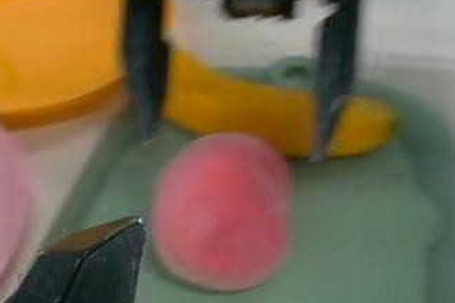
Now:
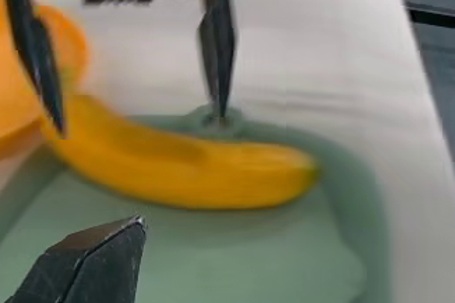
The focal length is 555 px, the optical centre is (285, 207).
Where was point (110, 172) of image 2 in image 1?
[202, 121]
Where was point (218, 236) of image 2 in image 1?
[302, 183]
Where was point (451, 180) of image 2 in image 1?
out of view
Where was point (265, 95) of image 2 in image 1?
hidden
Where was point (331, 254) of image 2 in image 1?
[409, 203]
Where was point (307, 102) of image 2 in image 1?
[384, 56]
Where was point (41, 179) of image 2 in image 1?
[136, 127]
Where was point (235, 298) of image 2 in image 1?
[319, 240]
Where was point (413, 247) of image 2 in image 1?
out of view
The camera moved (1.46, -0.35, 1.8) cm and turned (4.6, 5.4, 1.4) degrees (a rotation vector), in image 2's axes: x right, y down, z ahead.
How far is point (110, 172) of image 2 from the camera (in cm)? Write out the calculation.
In image 1: (202, 121)
Lens distortion: small
Corrected for the turn = (202, 121) rotated by (-4.6, -5.4, -1.4) degrees = (147, 168)
Parallax in x = 147 - 110 = 37 px
Pixels from centre = 147 - 285 = -138 px
Depth = (focal length × move right - pixels from centre × move ahead) / parallax = (555 × 1.46 - (-138) × 1.8) / 37 = (810.3 - (-248.4)) / 37 = 1058.7 / 37 = 28.6 cm
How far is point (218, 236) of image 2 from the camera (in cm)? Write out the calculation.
In image 1: (302, 183)
Lens distortion: small
Corrected for the turn = (302, 183) rotated by (-4.6, -5.4, -1.4) degrees = (250, 228)
Parallax in x = 250 - 218 = 32 px
Pixels from centre = 250 - 285 = -35 px
Depth = (focal length × move right - pixels from centre × move ahead) / parallax = (555 × 1.46 - (-35) × 1.8) / 32 = (810.3 - (-63)) / 32 = 873.3 / 32 = 27.3 cm
